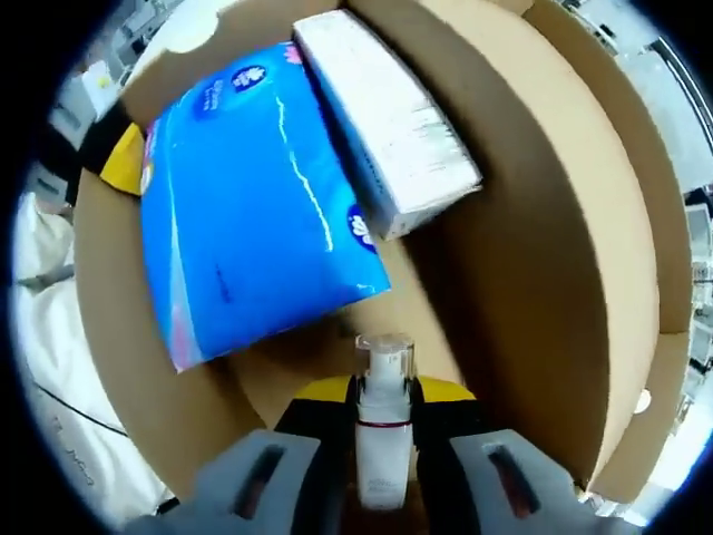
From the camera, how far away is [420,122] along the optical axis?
0.062m

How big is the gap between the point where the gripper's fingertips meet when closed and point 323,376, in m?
0.041

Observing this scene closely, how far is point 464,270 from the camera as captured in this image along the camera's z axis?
12.2 cm

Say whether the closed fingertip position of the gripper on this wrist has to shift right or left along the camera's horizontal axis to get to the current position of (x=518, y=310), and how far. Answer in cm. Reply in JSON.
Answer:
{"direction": "right", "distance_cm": 5.3}

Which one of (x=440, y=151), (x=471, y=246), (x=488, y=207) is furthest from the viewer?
(x=471, y=246)

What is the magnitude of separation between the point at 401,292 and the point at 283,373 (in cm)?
8.2

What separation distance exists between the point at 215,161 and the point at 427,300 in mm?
119

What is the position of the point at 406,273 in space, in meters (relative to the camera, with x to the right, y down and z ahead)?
(0.016, 0.001, 0.124)

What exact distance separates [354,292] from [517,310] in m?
0.075

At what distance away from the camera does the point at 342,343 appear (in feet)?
0.399

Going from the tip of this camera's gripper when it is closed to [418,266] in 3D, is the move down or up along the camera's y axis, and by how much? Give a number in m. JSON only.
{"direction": "up", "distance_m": 0.057}

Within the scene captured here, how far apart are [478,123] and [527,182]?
0.089 ft

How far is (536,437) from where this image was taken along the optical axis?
0.097m

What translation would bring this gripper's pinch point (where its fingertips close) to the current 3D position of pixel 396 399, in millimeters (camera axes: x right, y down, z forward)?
(-2, 6, -28)

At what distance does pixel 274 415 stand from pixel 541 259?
16.2 centimetres

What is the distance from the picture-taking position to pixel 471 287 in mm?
121

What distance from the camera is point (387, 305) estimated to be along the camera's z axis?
12.3cm

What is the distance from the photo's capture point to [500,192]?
0.075 metres

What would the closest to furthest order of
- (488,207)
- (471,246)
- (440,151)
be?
(440,151) → (488,207) → (471,246)

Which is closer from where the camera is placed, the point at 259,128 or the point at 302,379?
the point at 259,128

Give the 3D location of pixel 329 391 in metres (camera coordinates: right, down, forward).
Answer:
(-0.019, 0.050, 0.087)

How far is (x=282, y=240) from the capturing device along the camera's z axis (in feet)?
0.217

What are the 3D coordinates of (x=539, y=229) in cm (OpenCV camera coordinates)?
(5.6, -1.4, 6.5)

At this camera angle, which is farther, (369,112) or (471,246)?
(471,246)

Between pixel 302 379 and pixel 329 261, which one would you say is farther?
pixel 302 379

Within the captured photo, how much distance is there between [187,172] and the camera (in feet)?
0.207

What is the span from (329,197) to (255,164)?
0.096ft
